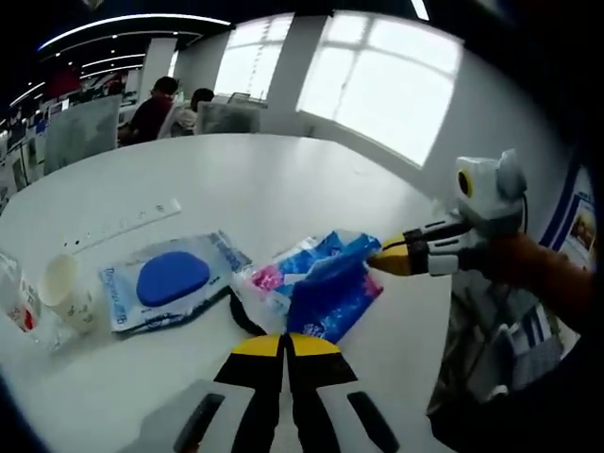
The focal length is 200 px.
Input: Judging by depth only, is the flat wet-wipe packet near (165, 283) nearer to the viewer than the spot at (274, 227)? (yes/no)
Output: yes
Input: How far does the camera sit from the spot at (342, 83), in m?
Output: roughly 1.987 m
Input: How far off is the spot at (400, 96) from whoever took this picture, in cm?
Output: roughly 160.9 cm
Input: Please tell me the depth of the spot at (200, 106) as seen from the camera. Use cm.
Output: roughly 107.8 cm
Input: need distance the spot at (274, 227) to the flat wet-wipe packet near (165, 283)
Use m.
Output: roughly 0.235 m
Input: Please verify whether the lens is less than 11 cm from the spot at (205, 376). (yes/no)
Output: no
